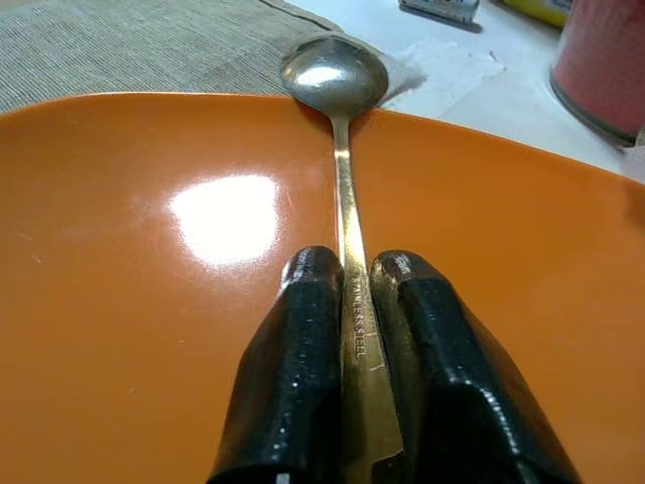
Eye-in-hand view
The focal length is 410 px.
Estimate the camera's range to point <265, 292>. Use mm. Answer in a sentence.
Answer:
In this image, the depth of point <265, 292> is roughly 106 millimetres.
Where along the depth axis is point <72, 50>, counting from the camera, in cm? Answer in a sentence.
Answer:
Looking through the camera, point <72, 50> is about 18.3 centimetres away.
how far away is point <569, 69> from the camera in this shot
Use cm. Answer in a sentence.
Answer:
The distance from the camera to point <569, 69> is 17.4 centimetres.
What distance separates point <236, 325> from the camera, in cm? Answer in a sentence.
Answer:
Point <236, 325> has a depth from the camera of 10.0 centimetres.
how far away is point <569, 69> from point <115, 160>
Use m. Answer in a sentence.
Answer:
From point <115, 160> to point <569, 69> it is 0.185 metres.
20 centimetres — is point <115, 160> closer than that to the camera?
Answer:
Yep.
